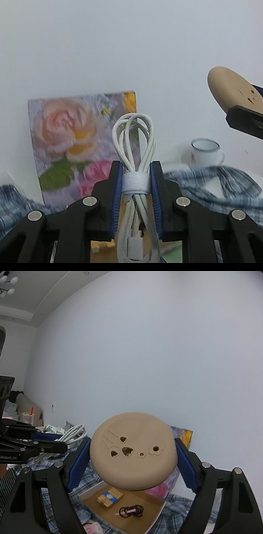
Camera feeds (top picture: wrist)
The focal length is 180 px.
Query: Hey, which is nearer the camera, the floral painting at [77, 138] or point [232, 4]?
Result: The floral painting at [77, 138], I think.
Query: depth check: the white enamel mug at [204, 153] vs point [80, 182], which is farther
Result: I'd go with the white enamel mug at [204, 153].
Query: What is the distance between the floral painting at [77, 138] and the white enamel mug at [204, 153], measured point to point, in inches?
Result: Approximately 16 inches.
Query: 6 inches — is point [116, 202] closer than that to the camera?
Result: yep
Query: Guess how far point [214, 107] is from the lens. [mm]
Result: 718 millimetres, roughly.
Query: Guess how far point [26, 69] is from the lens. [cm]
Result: 41 centimetres or so.
